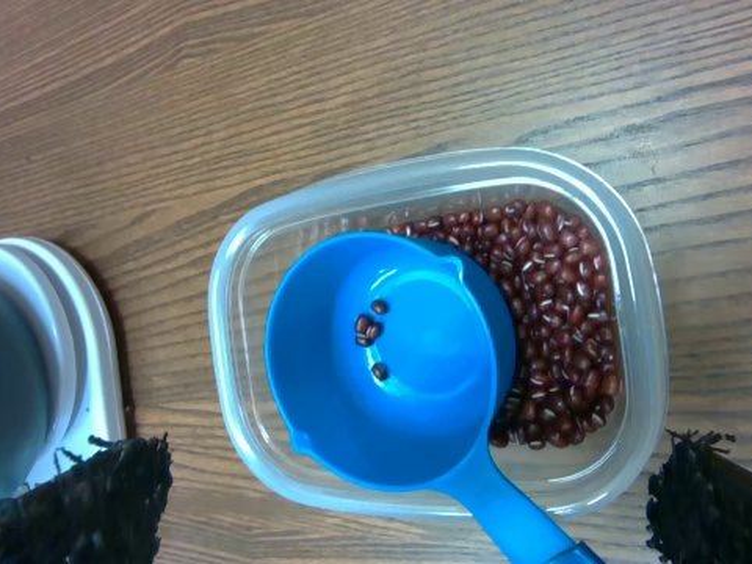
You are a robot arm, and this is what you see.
**Question:** Does the hand's line of travel pass the blue scoop at a distance of 0.03 m or less?
Options: No | Yes
**Answer:** No

